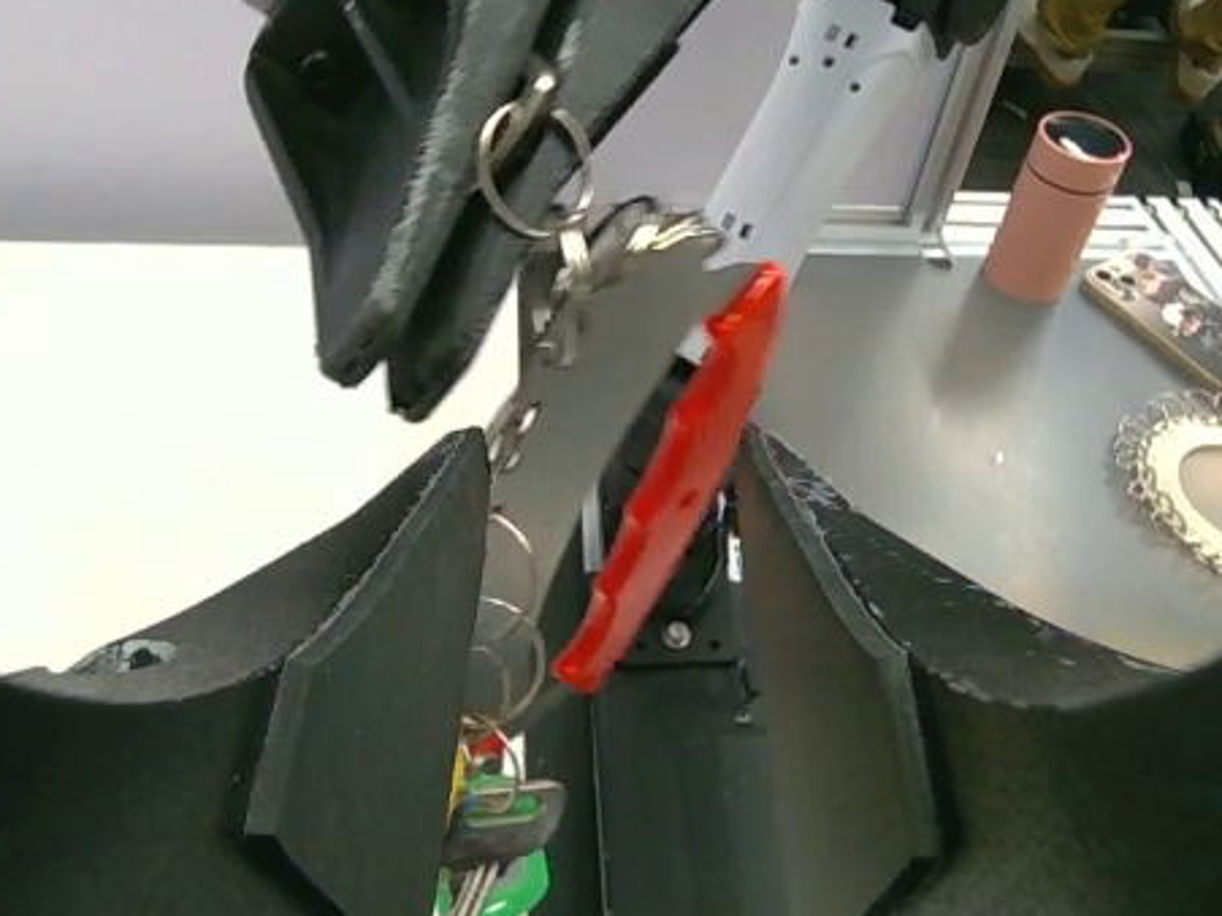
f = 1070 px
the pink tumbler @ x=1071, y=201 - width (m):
0.061
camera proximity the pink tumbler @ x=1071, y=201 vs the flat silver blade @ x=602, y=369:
flat silver blade
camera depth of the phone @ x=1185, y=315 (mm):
799
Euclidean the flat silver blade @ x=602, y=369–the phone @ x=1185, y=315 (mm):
775
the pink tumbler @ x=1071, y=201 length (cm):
14.4
